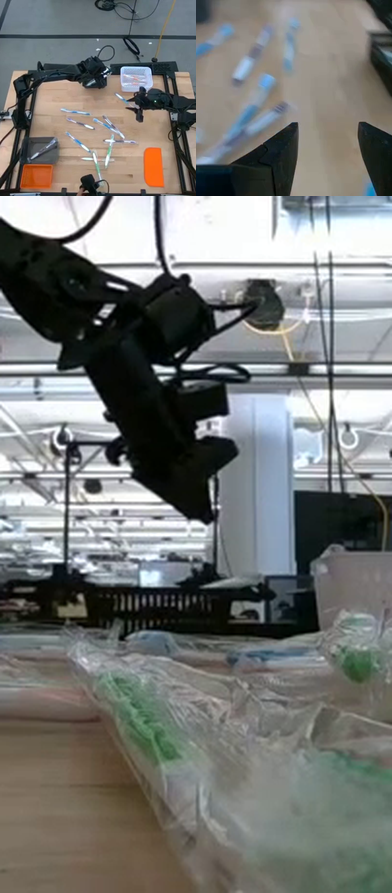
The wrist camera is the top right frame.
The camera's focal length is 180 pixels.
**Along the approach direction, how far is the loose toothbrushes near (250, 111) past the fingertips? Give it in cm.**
15.4

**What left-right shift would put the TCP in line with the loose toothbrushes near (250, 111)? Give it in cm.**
10.5 to the left

